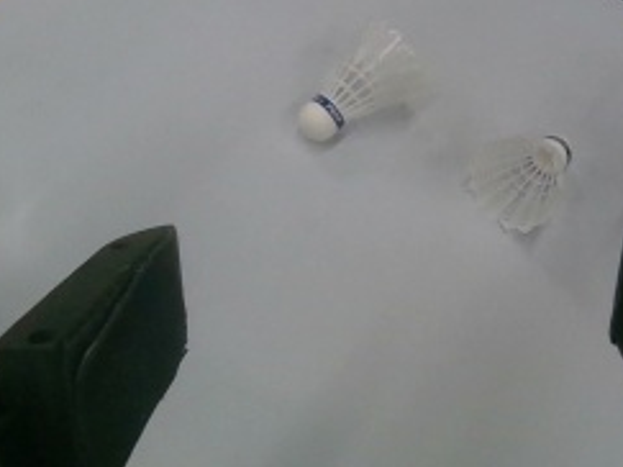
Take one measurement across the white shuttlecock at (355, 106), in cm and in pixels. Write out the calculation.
Actual size ~ 7.7 cm
Opposite edges: (326, 141), (407, 44)
Apparent size = sqrt((407 - 326)**2 + (141 - 44)**2) = 126 px
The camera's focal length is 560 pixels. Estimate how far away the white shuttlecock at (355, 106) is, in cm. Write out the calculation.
Depth = focal length * actual size / apparent size = 560 * 7.7 / 126 = 34.2 cm
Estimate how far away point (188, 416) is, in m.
0.28
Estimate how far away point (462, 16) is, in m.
0.44
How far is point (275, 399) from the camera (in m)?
0.29
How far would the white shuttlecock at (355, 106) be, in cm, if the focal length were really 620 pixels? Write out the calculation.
Depth = focal length * actual size / apparent size = 620 * 7.7 / 126 = 37.9 cm
